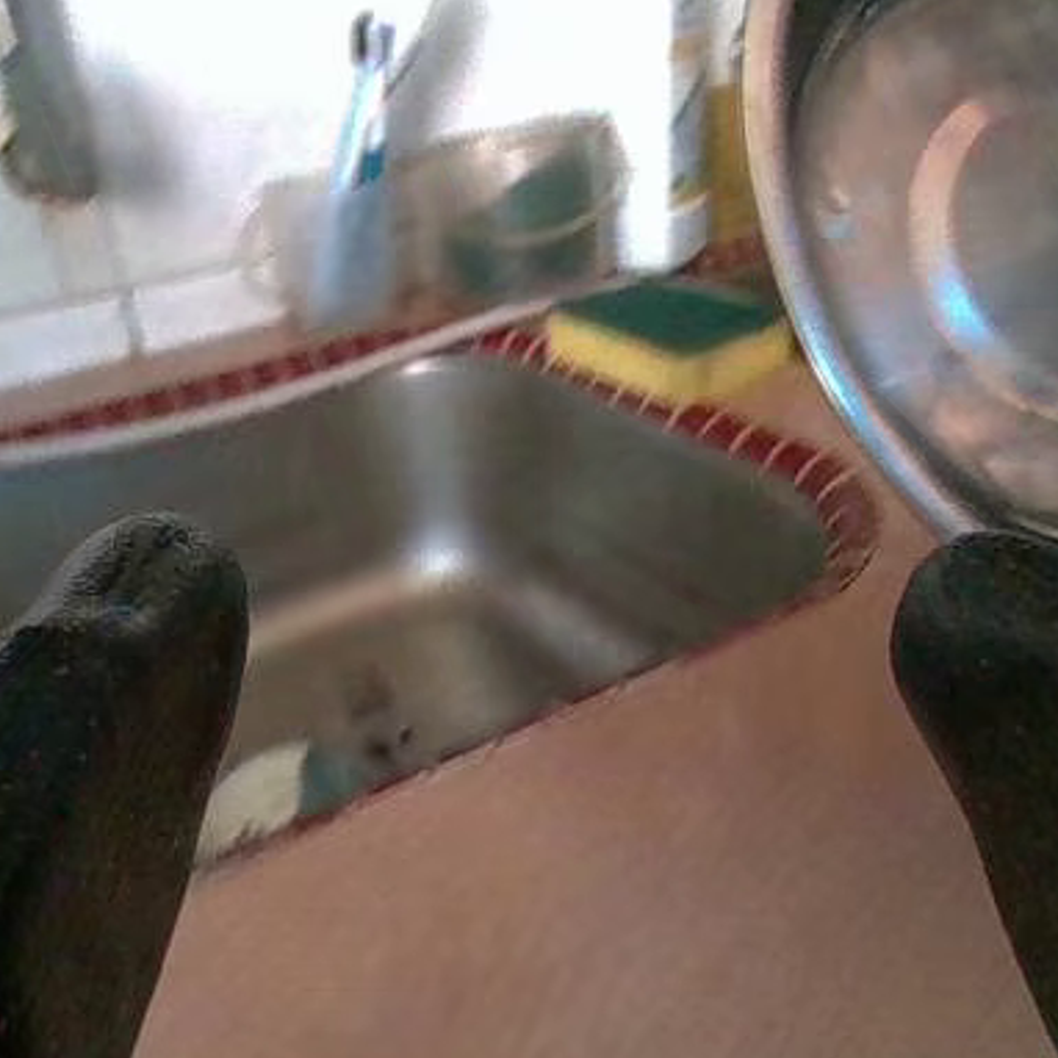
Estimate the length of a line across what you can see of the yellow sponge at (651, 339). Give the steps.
Real size: about 10.8 cm
Endpoints: (550, 318), (777, 365)
Size in pixels = sqrt((777 - 550)^2 + (365 - 318)^2) = 232 px
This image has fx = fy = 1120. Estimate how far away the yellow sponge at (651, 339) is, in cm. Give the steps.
Distance = focal length * real size / size in pixels = 1120 * 10.8 / 232 = 52.1 cm
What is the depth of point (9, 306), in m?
0.568
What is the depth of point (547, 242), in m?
0.582
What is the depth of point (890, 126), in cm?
18.2
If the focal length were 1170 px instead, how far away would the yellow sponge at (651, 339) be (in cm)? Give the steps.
Distance = focal length * real size / size in pixels = 1170 * 10.8 / 232 = 54.5 cm
